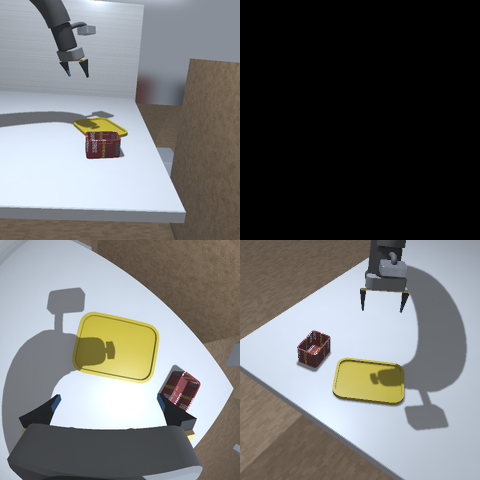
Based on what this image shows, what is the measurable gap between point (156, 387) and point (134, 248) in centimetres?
73.3

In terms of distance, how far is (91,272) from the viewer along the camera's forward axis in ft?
1.088

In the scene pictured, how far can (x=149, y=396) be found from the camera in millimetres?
334

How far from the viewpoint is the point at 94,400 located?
1.045 ft

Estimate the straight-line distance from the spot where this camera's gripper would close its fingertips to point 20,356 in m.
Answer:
0.313

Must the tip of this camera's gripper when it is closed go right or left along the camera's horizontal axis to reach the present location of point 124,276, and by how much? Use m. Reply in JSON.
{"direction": "right", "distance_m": 0.027}

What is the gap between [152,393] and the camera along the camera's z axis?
0.336 meters

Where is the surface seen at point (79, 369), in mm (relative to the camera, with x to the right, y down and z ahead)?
(-95, 22, 307)

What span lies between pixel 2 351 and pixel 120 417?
0.391 meters

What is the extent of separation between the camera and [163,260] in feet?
1.759

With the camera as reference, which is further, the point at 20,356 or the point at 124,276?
the point at 124,276

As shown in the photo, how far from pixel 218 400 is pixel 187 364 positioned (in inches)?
7.67

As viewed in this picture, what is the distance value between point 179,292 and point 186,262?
21.9 cm

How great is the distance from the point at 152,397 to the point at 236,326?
611mm

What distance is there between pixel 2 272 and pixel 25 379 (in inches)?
17.18

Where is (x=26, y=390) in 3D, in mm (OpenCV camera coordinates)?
(-252, 82, 298)

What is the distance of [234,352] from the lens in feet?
4.443

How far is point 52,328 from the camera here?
31.3cm

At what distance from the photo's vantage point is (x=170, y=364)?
345mm

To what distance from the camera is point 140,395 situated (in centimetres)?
33.2

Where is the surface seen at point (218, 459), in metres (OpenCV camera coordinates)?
(1.624, 1.626, 1.356)
